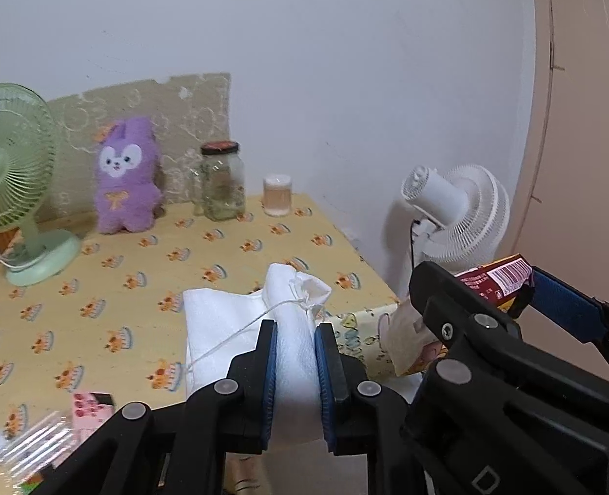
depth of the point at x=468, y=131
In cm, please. 79.5 cm
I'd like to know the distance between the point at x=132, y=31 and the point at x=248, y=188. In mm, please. 448 mm
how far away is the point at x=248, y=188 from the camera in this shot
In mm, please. 670 mm
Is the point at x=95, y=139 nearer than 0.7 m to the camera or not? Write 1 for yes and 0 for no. 1
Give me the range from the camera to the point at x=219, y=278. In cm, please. 40.0 cm
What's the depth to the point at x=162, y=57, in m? 0.460 m
